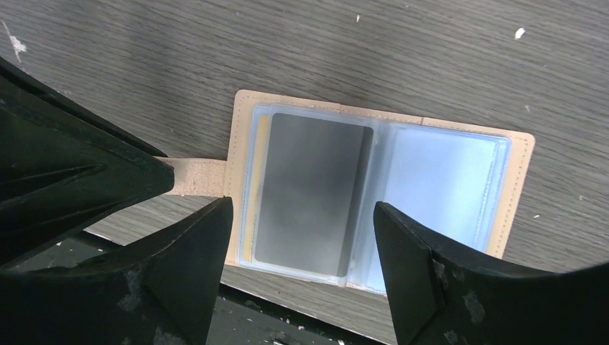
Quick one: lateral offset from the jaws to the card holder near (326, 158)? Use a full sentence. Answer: The off-center distance of the card holder from the gripper centerline is 0.014 metres to the right.
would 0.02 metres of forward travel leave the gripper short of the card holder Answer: yes
